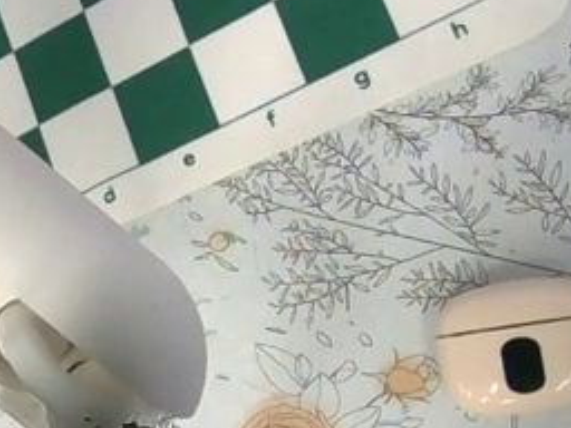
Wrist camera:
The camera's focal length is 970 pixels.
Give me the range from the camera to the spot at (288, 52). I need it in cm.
39.9 centimetres

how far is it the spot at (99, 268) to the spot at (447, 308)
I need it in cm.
24.0 centimetres

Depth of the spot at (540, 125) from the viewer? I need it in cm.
37.7 centimetres

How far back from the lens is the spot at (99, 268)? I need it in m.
0.134 metres

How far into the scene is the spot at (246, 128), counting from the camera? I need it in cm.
40.0 centimetres

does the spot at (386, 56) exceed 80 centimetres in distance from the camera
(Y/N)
N

